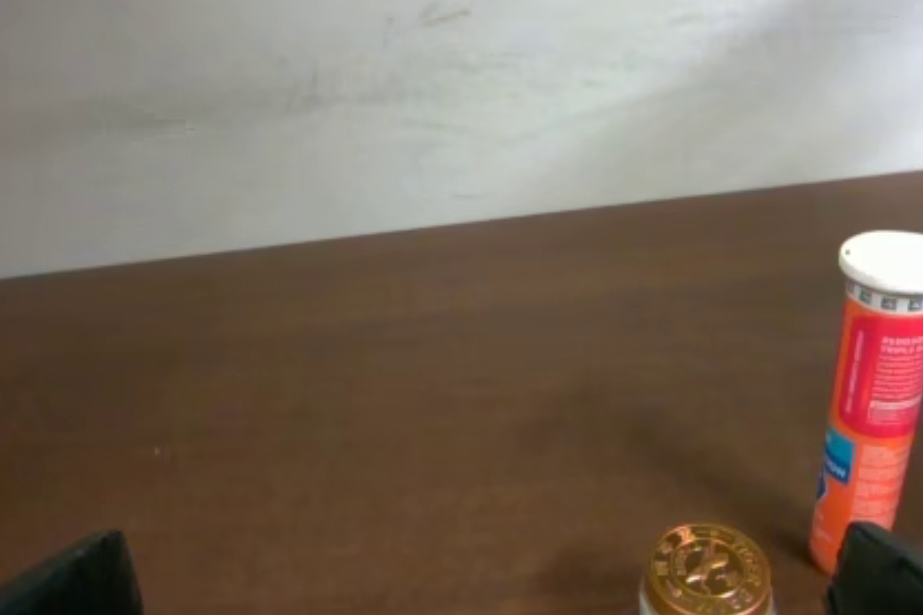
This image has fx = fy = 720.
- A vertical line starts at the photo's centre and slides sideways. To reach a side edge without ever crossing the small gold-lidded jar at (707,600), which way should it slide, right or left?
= left
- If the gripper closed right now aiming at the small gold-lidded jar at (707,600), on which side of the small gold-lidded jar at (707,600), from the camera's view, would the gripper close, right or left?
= left
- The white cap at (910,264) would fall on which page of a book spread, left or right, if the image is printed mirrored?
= left
